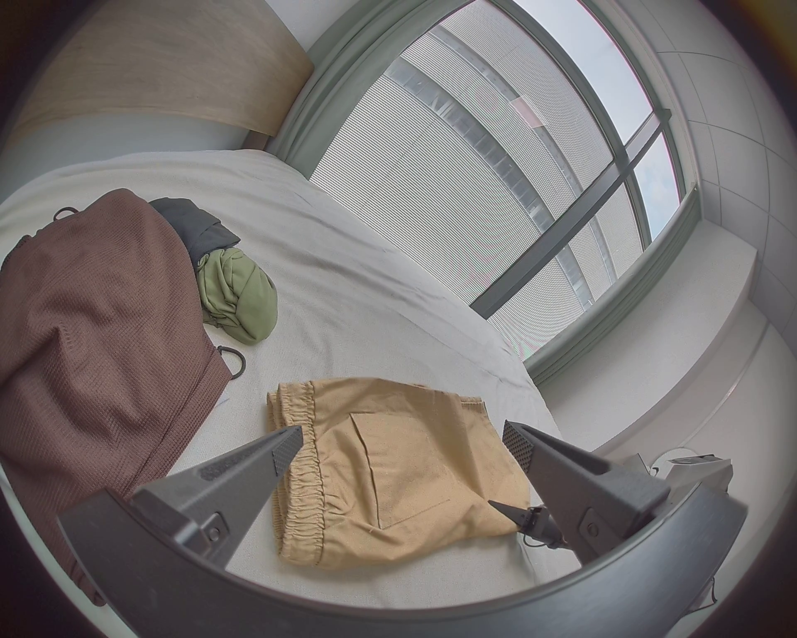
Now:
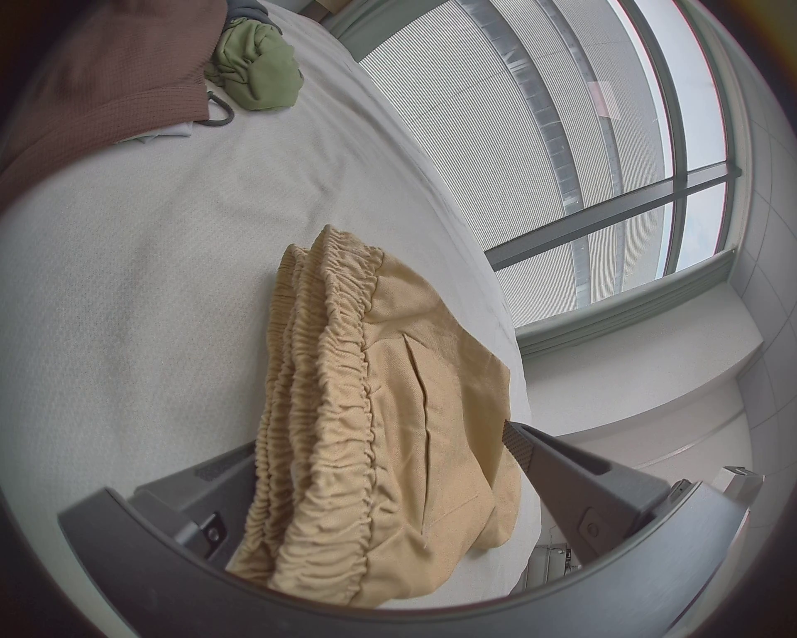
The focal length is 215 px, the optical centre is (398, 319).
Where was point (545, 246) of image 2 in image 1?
[530, 273]
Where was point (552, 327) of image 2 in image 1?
[566, 340]
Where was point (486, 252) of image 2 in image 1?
[474, 301]
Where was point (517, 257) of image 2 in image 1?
[511, 291]
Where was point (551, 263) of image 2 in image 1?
[541, 284]
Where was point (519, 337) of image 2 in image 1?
[539, 360]
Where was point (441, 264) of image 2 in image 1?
[430, 370]
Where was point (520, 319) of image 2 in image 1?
[534, 344]
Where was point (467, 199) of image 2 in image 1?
[446, 260]
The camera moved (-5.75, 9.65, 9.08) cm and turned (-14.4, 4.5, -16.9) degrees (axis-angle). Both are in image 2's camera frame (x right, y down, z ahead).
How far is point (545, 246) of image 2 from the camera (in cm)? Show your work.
Match in image 1: (530, 273)
Lens distortion: too large to triangulate
Depth by eye ≈ 115.4 cm
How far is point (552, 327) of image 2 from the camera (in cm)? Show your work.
Match in image 1: (566, 340)
Lens distortion: too large to triangulate
Depth by eye ≈ 154.3 cm
